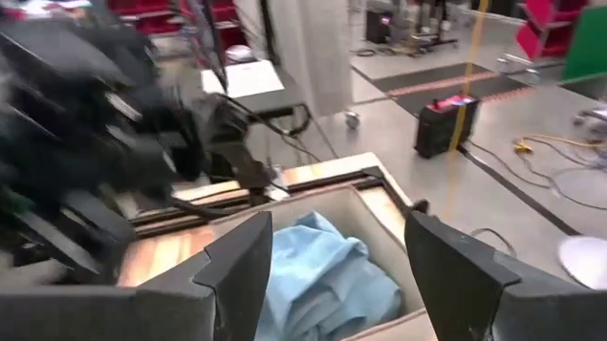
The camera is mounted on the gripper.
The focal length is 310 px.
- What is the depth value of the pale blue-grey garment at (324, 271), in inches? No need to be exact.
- 17 in.
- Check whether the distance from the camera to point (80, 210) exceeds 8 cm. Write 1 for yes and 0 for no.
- 1
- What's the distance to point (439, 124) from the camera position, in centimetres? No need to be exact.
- 223 cm.
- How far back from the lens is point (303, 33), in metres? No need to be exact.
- 2.17 m.
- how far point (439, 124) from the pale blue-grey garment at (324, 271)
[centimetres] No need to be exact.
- 209 cm.
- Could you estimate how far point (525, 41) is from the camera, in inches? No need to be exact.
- 126 in.
